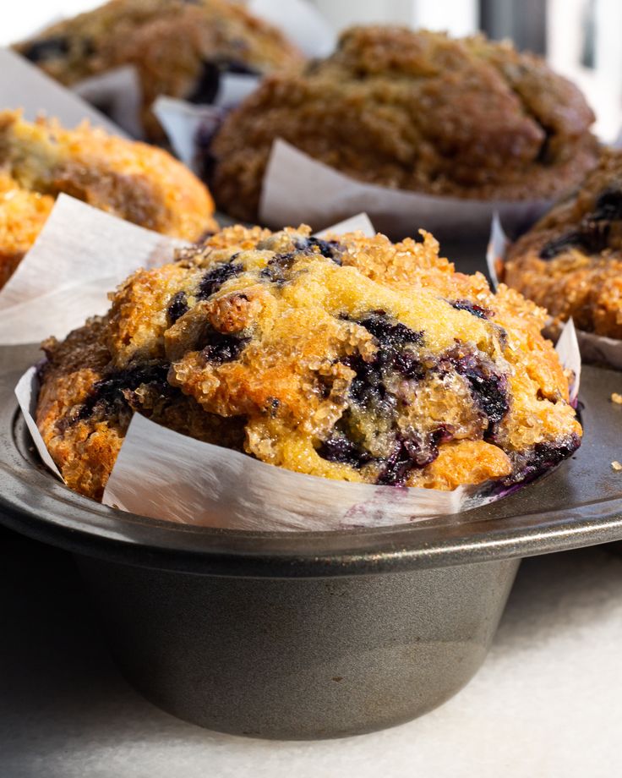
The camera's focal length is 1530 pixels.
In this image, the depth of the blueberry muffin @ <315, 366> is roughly 21.5cm.
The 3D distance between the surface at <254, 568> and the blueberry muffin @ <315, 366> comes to 3.3cm.
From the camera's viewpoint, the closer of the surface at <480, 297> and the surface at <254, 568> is the surface at <254, 568>.
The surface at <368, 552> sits 19.7cm from the camera.
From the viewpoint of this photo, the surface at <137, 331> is 23.5cm away.
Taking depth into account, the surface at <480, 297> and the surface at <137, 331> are 5.4cm apart.
